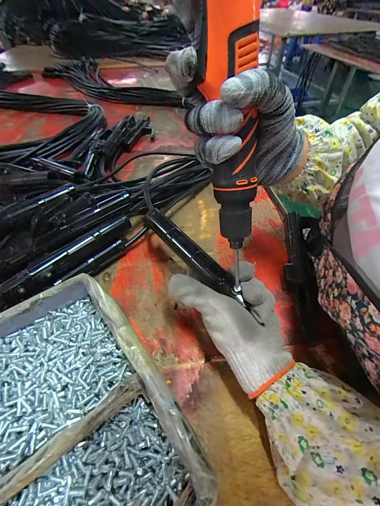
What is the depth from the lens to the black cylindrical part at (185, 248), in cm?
31.8
